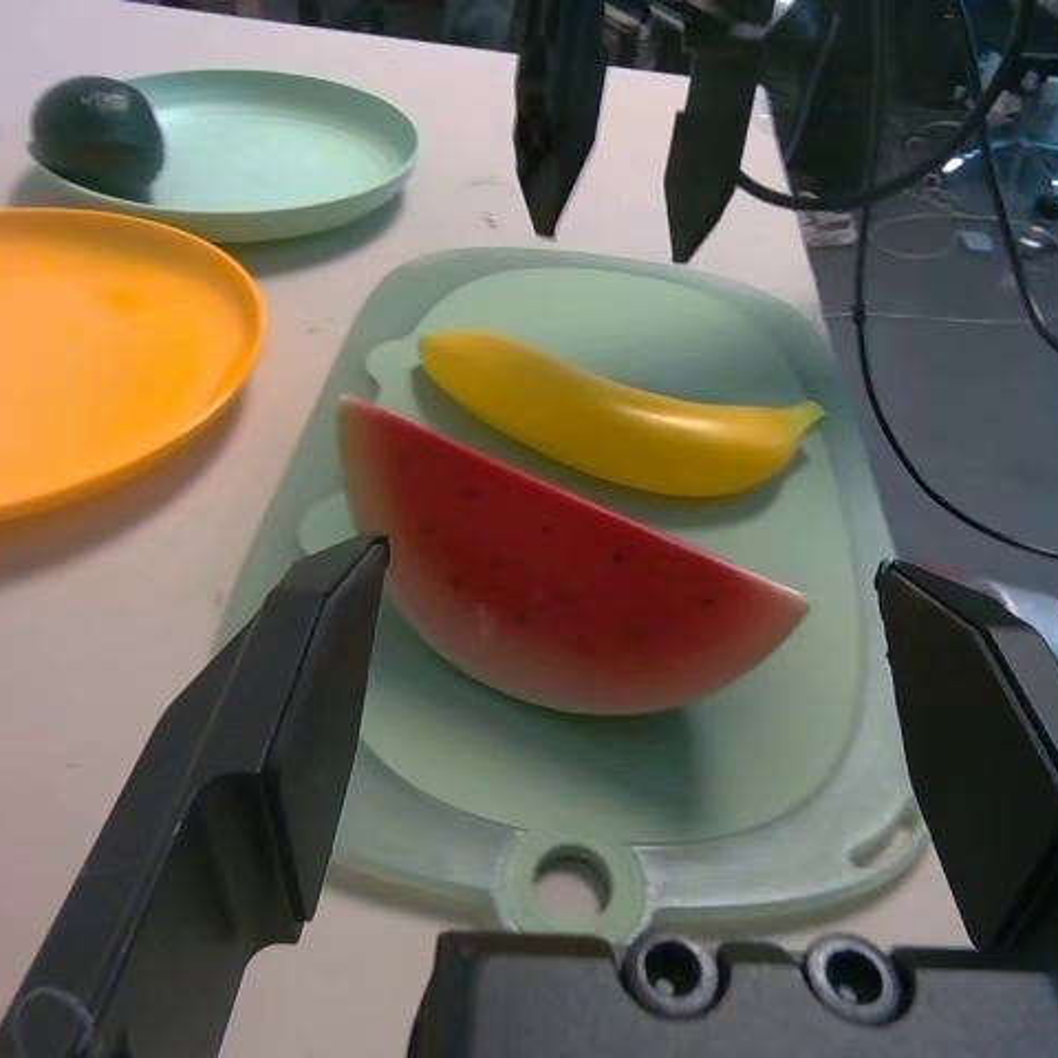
longest dimension the watermelon at <560, 585>
=> roughly 0.112 meters
